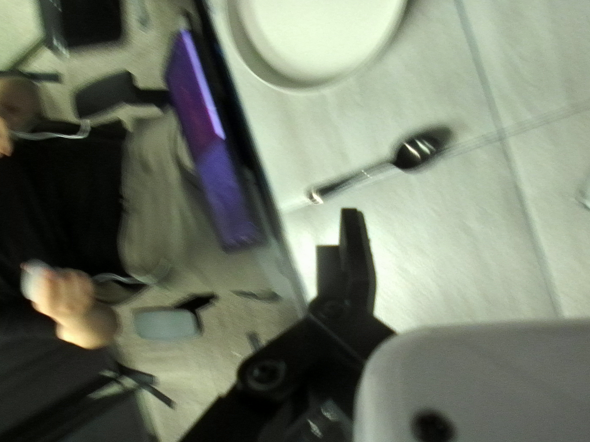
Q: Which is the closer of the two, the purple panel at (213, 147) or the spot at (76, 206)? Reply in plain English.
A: The purple panel at (213, 147) is nearer the lens.
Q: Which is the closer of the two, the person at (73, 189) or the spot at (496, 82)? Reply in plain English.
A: The spot at (496, 82) is nearer the lens.
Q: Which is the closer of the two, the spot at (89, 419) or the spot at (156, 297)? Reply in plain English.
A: The spot at (156, 297) is nearer the lens.
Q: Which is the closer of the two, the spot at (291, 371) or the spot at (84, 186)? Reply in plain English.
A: The spot at (291, 371) is nearer the lens.
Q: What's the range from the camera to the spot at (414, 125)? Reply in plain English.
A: Somewhere near 51.0 centimetres.
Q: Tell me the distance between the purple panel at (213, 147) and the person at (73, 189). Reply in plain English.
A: 53.5 centimetres or so.
